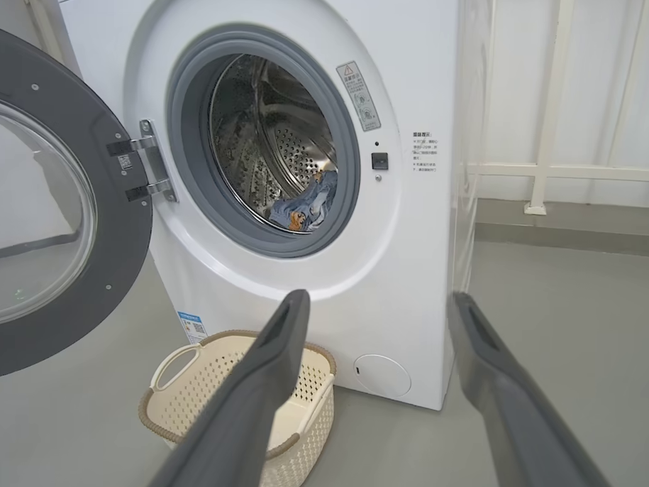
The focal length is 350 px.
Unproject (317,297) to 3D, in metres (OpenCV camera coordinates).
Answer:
(-0.010, 0.088, 0.577)

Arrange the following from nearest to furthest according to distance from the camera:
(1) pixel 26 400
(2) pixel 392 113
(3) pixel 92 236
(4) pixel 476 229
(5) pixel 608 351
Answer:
(2) pixel 392 113 → (3) pixel 92 236 → (5) pixel 608 351 → (1) pixel 26 400 → (4) pixel 476 229

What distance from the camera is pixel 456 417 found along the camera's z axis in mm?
586

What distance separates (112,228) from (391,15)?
490 millimetres

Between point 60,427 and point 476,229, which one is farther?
point 476,229

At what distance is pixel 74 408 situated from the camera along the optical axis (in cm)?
74.9

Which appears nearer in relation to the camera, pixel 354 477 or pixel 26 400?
pixel 354 477

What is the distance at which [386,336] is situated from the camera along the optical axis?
548 millimetres

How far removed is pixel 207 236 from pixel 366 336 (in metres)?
0.328

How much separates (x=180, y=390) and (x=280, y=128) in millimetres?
566

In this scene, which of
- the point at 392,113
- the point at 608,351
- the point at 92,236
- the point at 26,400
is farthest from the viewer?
the point at 26,400

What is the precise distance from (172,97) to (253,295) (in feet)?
1.106

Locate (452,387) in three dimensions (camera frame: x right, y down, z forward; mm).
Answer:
(242, 273, 639)

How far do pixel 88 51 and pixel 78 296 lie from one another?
0.356 m

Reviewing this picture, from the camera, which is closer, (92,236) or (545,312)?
(92,236)

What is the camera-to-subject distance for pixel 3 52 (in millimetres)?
430

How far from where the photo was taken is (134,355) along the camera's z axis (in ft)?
2.880

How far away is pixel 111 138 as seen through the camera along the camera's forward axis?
54.0 cm

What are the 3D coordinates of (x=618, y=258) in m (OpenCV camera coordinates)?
(0.893, 0.045, 0.956)

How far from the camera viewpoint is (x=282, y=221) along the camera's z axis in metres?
0.689

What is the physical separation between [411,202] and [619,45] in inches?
38.74

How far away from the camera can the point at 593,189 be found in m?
1.110

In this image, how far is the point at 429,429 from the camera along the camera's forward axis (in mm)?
576
